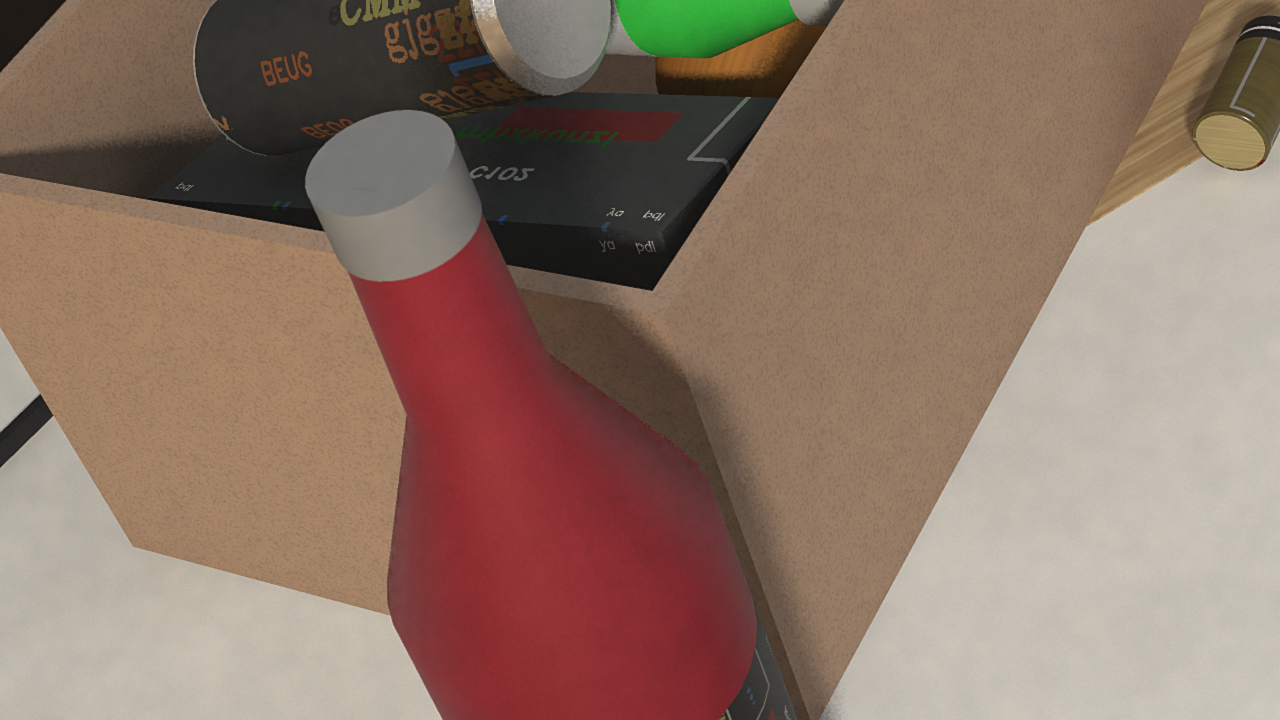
How much distance lies between the surface at (152, 350) and the surface at (340, 559), point to point in centimeters? Round it. 9 cm
What's the distance between the surface at (241, 153) and the bottle located at (527, 477) in centimeters? Round it. 33 cm
Range to the bottle located at (527, 477) in centimeters? Round it. 54 cm
Measured from the camera, is the surface at (876, 549) farther than the surface at (406, 170)? Yes
Find the distance between the surface at (152, 350) and the camera. (Unit: centimeters) Round it. 78 cm
The surface at (241, 153) is how far from the camera in centimeters? Round it. 84 cm
